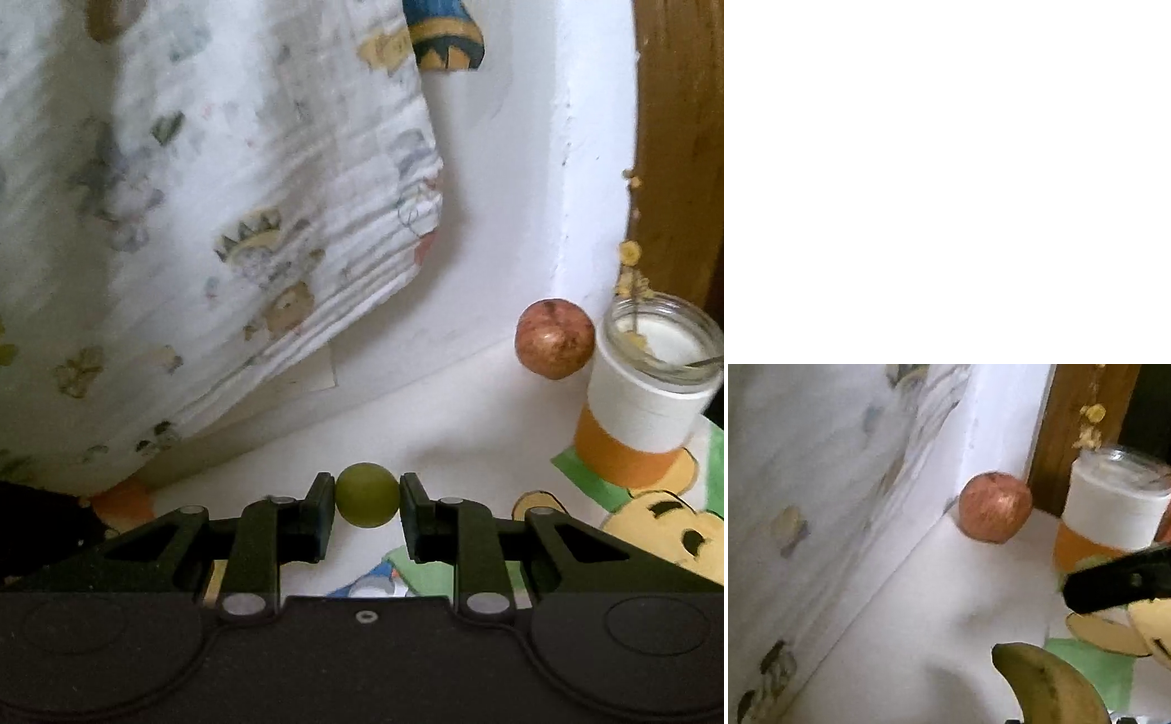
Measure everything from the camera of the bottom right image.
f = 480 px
Checking: how far is the reddish apple at pixel (995, 507) from my camera right now? In centimeters, please. Answer in JSON.
Answer: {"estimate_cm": 40.4}
Find the distance between the spot at (810, 443) and the camera. In centimeters, please. Answer in JSON.
Answer: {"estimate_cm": 16.7}
When you look at this photo, can you tell me which of the two, the spot at (1092, 368) or the spot at (911, 410), is positioned farther away from the camera that took it? Answer in JSON.
Answer: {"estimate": "spot at (1092, 368)"}
